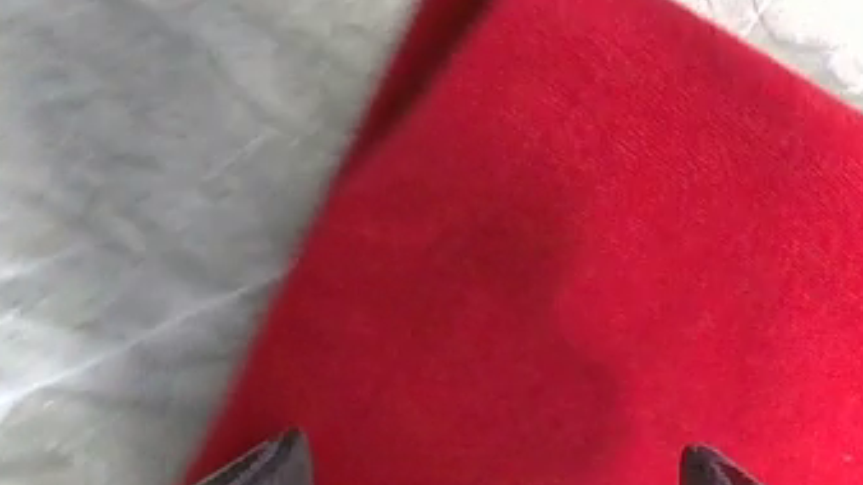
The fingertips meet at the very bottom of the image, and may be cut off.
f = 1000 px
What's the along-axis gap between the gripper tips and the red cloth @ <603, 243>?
0.033m ahead.
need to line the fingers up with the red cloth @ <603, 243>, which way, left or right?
Right, that's it.
